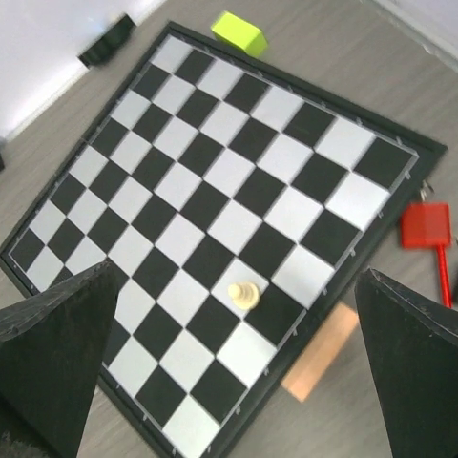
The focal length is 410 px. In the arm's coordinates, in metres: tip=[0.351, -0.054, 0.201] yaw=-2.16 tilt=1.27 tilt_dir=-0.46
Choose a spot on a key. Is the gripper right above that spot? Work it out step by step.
Key: at (425, 217)
Spot straight below the gripper: (329, 332)
Gap right in the picture: about 0.075 m
Gap up in the picture: about 0.078 m
Picture right, in the arm's axes = (cos(yaw), sin(yaw)) = (cos(-2.16), sin(-2.16)) = (-0.556, -0.831)
Picture up, in the arm's axes = (-sin(yaw), cos(yaw)) = (0.831, -0.556)
Move = gap right * picture right + gap up * picture up = 0.075 * (-0.556, -0.831) + 0.078 * (0.831, -0.556) = (0.023, -0.106) m
New position = tip + move = (0.351, -0.054) + (0.023, -0.106) = (0.374, -0.160) m
Length of the move = sqrt(0.023^2 + (-0.106)^2) = 0.108 m
Lined up (within 0.02 m)? 0.108 >= 0.02, so no
